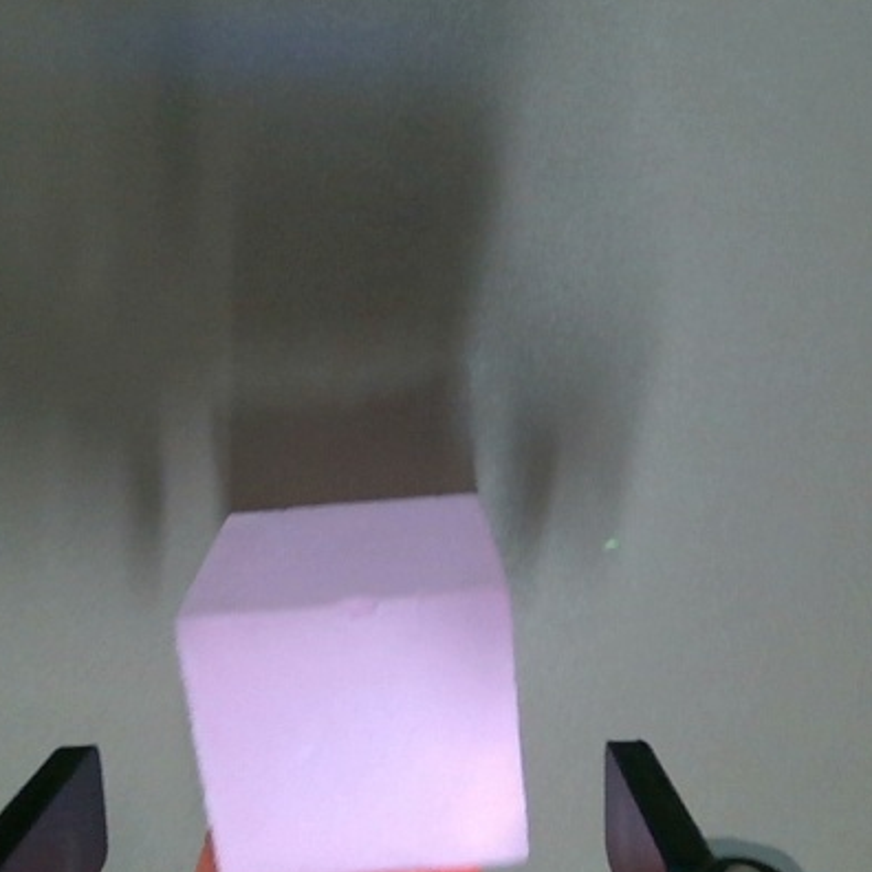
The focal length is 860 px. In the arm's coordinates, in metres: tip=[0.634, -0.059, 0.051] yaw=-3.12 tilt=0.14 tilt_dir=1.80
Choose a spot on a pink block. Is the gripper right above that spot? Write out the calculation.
Pink block: pixel (353, 718)
Where the gripper would land: (356, 756)
Offset right in the image ≈ 0.000 m
Offset up in the image ≈ 0.011 m
Image right, in the arm's axes = (cos(yaw), sin(yaw)) = (cos(-3.12), sin(-3.12)) = (-1.000, -0.022)
Image up, in the arm's axes = (-sin(yaw), cos(yaw)) = (0.022, -1.000)
Move = offset right * image right + offset up * image up = 0.000 * (-1.000, -0.022) + 0.011 * (0.022, -1.000) = (0.000, -0.011) m
Goal = tip + move = (0.634, -0.059) + (0.000, -0.011) = (0.634, -0.070) m
Length of the move = sqrt(0.000^2 + (-0.011)^2) = 0.011 m
Lined up (within 0.02 m)? 0.011 < 0.02, so yes
